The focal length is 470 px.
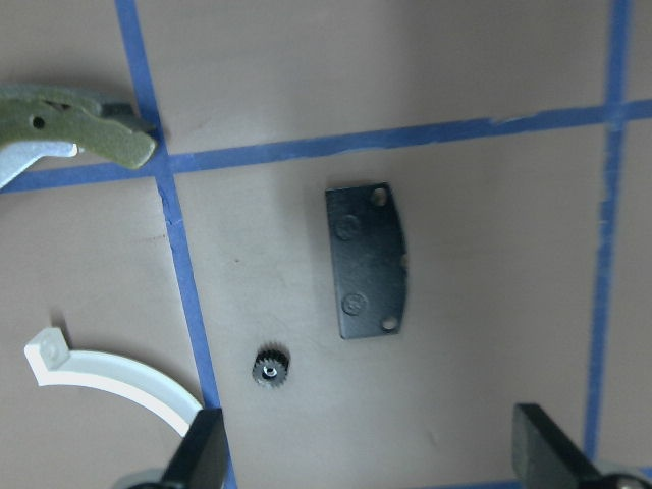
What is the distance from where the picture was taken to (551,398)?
0.973 feet

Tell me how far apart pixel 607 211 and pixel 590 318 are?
0.065 metres

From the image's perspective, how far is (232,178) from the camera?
25.7 cm

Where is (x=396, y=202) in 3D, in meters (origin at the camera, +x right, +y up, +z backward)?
(0.037, 0.024, -0.259)

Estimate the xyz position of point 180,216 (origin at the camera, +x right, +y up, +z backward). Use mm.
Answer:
(-82, 17, -263)

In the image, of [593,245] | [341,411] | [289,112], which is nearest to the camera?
[289,112]

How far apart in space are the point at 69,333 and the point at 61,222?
7.0 centimetres

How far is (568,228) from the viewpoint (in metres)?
0.263

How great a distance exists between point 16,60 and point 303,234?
6.74 inches

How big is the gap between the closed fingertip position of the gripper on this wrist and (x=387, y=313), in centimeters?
11.2

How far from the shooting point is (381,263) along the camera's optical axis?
0.851ft

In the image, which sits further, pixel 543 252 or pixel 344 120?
pixel 543 252

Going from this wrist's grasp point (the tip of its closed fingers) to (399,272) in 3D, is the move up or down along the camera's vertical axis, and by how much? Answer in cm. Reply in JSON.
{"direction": "up", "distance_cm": 4.3}

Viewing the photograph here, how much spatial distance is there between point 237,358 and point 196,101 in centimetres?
15.1

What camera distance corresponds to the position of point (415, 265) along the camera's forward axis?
0.888ft

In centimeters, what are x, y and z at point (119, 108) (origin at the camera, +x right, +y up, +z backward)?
(-10.4, 6.8, -23.4)

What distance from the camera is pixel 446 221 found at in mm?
263

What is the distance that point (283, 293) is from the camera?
0.909ft

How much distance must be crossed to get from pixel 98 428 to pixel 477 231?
26.8cm

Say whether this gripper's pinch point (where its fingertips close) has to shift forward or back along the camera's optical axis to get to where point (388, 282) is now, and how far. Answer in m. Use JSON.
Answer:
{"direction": "forward", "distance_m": 0.103}

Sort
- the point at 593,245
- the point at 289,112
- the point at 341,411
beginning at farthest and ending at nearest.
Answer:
the point at 341,411 → the point at 593,245 → the point at 289,112

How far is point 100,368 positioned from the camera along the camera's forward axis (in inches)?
10.80

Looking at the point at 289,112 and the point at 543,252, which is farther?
the point at 543,252

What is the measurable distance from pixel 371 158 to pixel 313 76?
2.02 inches

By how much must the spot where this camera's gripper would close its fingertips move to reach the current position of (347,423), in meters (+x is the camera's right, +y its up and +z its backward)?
(0.000, -0.056, -0.143)

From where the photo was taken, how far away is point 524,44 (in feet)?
0.770
